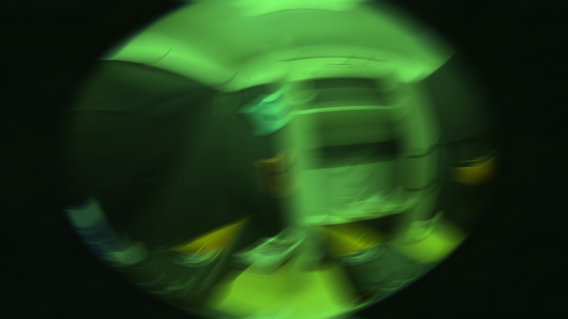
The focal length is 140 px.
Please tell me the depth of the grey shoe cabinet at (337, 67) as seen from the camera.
393 millimetres
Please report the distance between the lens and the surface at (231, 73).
1396 millimetres
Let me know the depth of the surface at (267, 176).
964 millimetres
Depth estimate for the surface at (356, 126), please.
627 millimetres
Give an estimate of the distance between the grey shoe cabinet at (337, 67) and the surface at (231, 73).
1572 millimetres
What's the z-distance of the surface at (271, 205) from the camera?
948 millimetres
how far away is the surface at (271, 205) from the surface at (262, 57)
1868 millimetres
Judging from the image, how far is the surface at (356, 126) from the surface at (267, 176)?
664 millimetres
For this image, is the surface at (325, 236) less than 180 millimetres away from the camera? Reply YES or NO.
YES
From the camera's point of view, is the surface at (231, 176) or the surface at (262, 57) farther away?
the surface at (262, 57)
